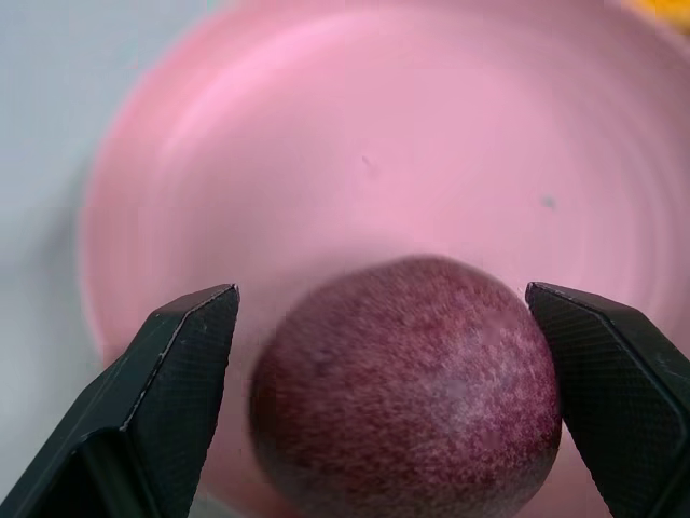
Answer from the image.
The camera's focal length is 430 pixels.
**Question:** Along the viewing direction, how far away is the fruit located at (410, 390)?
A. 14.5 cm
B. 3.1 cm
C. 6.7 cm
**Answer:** C

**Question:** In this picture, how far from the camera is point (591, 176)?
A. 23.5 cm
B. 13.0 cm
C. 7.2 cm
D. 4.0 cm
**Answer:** B

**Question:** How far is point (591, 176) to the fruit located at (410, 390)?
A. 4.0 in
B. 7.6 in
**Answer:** A

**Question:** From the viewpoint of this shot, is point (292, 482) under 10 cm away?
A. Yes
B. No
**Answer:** A

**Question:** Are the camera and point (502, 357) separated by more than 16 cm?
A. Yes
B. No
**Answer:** B

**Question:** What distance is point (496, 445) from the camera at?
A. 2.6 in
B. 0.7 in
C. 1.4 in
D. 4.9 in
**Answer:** A

